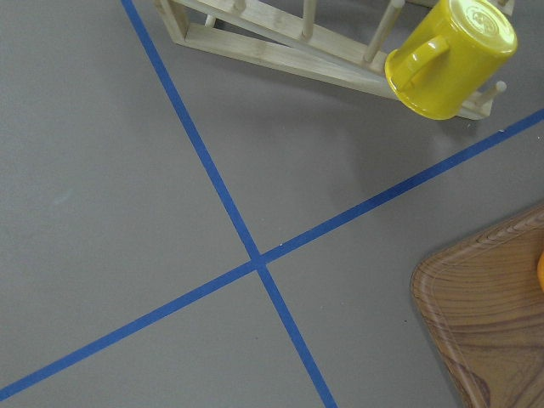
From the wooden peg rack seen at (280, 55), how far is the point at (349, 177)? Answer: 13.3 cm
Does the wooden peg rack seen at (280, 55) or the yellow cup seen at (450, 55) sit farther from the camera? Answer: The wooden peg rack, by depth.
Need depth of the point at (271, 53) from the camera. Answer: Roughly 37.6 cm.
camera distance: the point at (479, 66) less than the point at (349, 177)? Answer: yep
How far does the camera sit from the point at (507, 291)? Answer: It's 35.3 cm away.
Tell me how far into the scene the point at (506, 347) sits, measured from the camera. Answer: The point at (506, 347) sits about 34.9 cm away.
